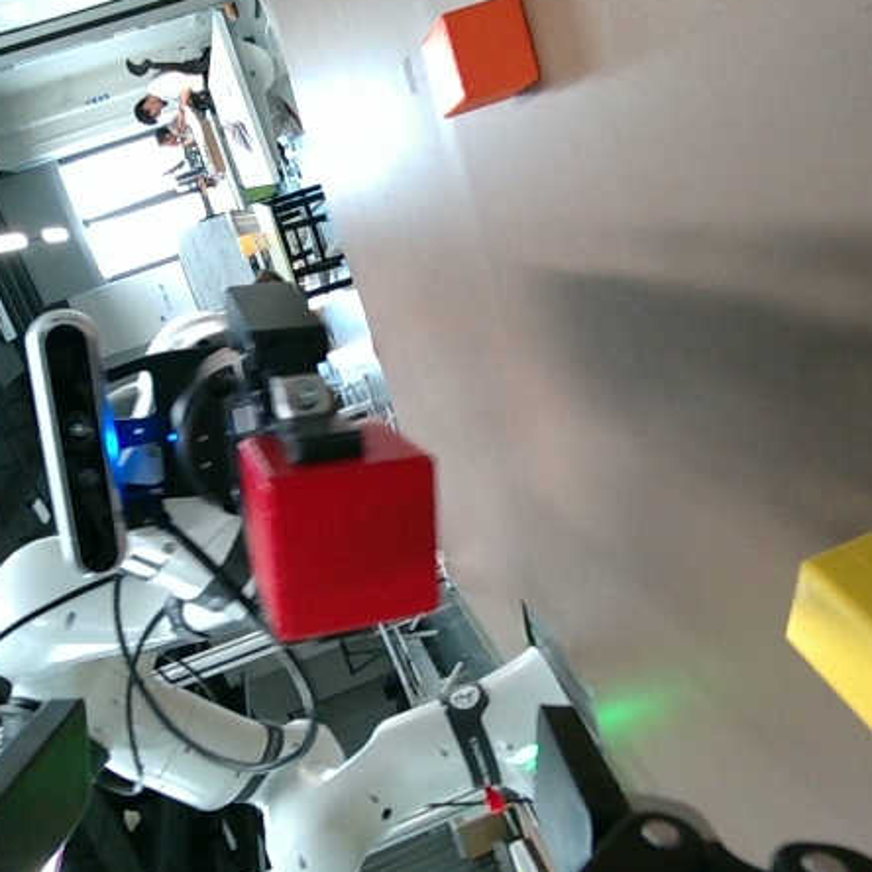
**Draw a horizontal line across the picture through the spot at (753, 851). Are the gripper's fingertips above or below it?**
The gripper's fingertips appear above the spot at (753, 851) in the picture.

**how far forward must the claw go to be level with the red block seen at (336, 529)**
10.0 centimeters in the pointing direction.

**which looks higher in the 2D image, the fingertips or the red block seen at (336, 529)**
In the 2D image, the red block seen at (336, 529) appears higher than the fingertips.

